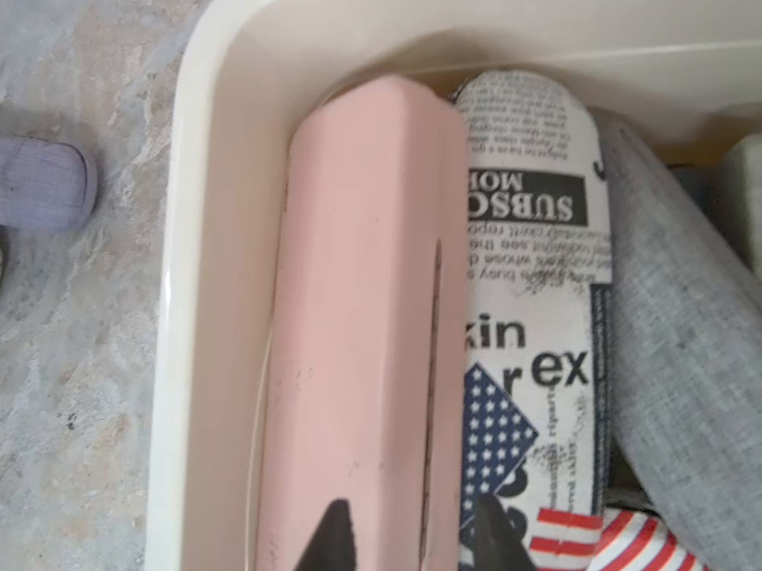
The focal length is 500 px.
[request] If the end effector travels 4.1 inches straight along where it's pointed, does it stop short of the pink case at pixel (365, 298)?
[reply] no
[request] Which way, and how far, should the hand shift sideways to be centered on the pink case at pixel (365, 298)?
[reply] Looks like 1.2 centimetres to the left.
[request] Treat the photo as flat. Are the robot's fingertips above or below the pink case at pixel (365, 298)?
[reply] The robot's fingertips appear below the pink case at pixel (365, 298) in the photo.
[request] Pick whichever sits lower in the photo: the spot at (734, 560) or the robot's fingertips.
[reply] In the photo, the spot at (734, 560) appears lower than the robot's fingertips.
